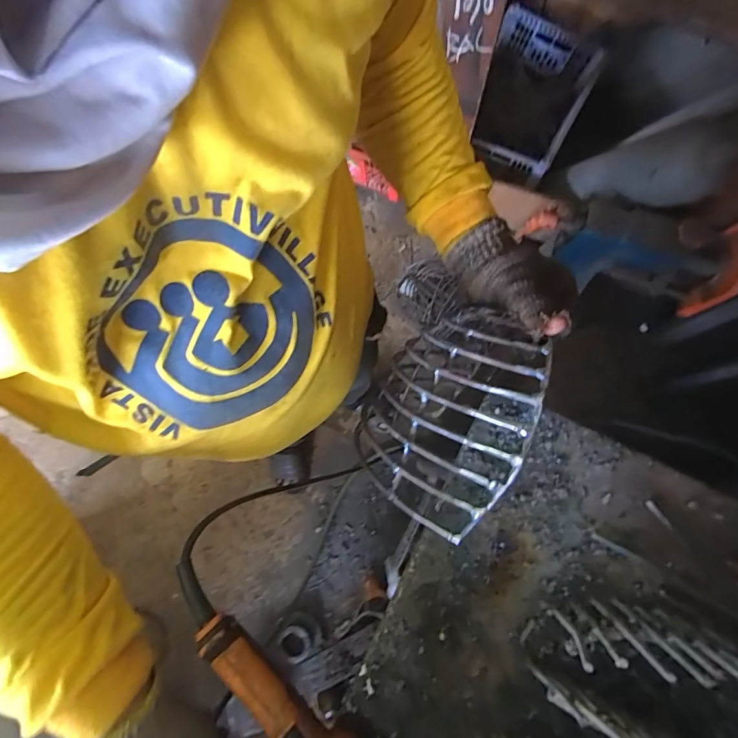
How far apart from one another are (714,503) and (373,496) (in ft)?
3.116

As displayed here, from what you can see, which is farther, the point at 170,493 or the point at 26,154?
the point at 170,493

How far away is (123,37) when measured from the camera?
118 millimetres

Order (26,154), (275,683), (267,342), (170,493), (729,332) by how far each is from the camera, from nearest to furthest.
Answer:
(26,154) < (267,342) < (275,683) < (729,332) < (170,493)

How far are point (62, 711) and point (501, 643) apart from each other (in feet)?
1.027

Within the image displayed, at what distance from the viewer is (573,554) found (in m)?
0.363

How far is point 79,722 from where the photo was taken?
25.6 centimetres

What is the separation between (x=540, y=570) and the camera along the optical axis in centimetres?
36.2

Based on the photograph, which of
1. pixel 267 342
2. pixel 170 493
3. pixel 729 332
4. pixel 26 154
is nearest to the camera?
pixel 26 154

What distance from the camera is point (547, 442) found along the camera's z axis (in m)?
0.381

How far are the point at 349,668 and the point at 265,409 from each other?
0.912 m

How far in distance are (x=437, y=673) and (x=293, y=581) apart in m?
0.945

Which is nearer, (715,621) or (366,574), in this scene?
(715,621)

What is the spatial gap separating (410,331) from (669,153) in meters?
0.740

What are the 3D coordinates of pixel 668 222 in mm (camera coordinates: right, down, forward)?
(637, -311, 899)

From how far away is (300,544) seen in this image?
3.975 feet

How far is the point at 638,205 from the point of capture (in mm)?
936

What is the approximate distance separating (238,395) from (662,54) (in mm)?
1690

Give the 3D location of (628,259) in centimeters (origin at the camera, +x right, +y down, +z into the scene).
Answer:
(63.2, -26.7, 102.9)

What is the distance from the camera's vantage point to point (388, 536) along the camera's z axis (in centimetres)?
118.2

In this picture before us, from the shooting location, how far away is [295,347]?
291 mm

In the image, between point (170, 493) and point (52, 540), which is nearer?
point (52, 540)

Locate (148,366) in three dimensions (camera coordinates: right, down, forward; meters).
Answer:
(-0.133, -0.001, 0.255)
